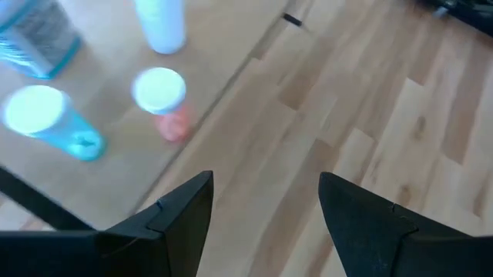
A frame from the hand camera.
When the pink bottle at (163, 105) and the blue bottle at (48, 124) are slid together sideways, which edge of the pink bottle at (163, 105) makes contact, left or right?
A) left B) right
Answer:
A)
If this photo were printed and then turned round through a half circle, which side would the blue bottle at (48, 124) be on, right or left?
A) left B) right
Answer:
B)
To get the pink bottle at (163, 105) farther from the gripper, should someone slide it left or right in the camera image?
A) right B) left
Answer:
B)
